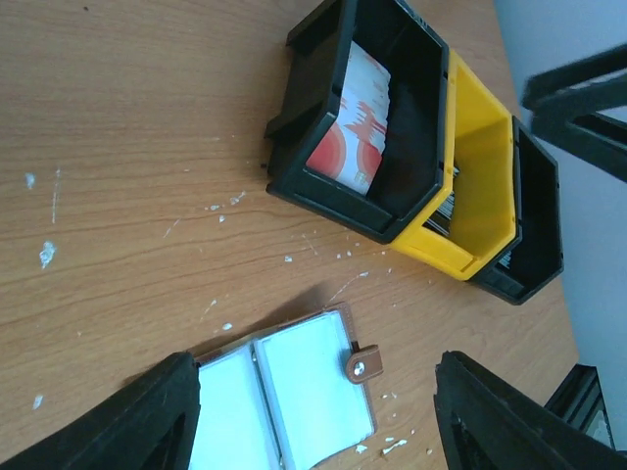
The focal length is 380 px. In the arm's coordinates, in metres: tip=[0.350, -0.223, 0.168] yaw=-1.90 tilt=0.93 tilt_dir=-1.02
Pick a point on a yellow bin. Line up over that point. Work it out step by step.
Yellow bin: at (477, 131)
Where the gripper would land: (133, 349)
Error right in the image ≈ 0.318 m
Error up in the image ≈ 0.221 m
Image right, in the arm's axes = (cos(yaw), sin(yaw)) = (cos(-1.90), sin(-1.90)) = (-0.323, -0.946)
Image up, in the arm's axes = (-sin(yaw), cos(yaw)) = (0.946, -0.323)
Move = error right * image right + error up * image up = 0.318 * (-0.323, -0.946) + 0.221 * (0.946, -0.323) = (0.106, -0.372) m
Target = tip + move = (0.350, -0.223) + (0.106, -0.372) = (0.456, -0.595) m
Distance to move = sqrt(0.106^2 + (-0.372)^2) = 0.387 m
Lined up to begin with (within 0.02 m)? 0.387 >= 0.02, so no
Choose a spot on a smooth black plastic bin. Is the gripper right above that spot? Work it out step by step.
Smooth black plastic bin: at (384, 26)
Where the gripper would land: (133, 349)
Error right in the image ≈ 0.154 m
Error up in the image ≈ 0.257 m
Image right, in the arm's axes = (cos(yaw), sin(yaw)) = (cos(-1.90), sin(-1.90)) = (-0.323, -0.946)
Image up, in the arm's axes = (-sin(yaw), cos(yaw)) = (0.946, -0.323)
Move = error right * image right + error up * image up = 0.154 * (-0.323, -0.946) + 0.257 * (0.946, -0.323) = (0.193, -0.229) m
Target = tip + move = (0.350, -0.223) + (0.193, -0.229) = (0.543, -0.452) m
Distance to move = sqrt(0.193^2 + (-0.229)^2) = 0.299 m
Lined up (within 0.02 m)? 0.299 >= 0.02, so no
